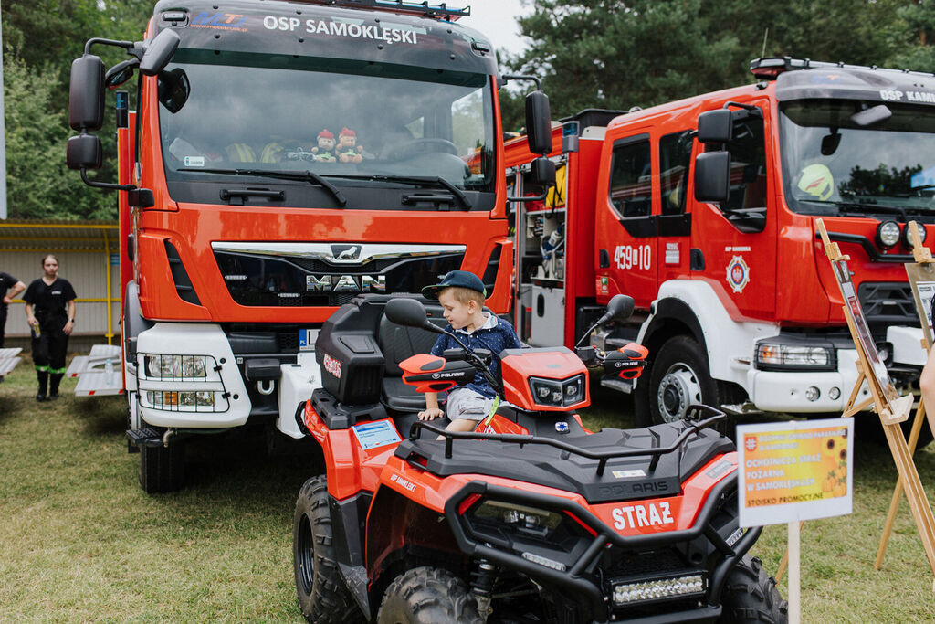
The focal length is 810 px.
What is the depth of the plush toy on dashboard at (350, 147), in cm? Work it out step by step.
Endpoints: (345, 127), (345, 162)
True size ≈ 22.3 cm
Size in the image = 162 - 127 = 35 px
Depth = focal length × true size / size in the image = 810 × 22.3 / 35 = 516.1 cm
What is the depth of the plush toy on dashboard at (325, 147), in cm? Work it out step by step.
Endpoints: (323, 129), (323, 162)
True size ≈ 20.4 cm
Size in the image = 162 - 129 = 33 px
Depth = focal length × true size / size in the image = 810 × 20.4 / 33 = 500.7 cm
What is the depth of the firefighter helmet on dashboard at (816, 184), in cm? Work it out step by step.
Endpoints: (796, 185), (834, 185)
True size ≈ 27.0 cm
Size in the image = 834 - 796 = 38 px
Depth = focal length × true size / size in the image = 810 × 27.0 / 38 = 575.5 cm
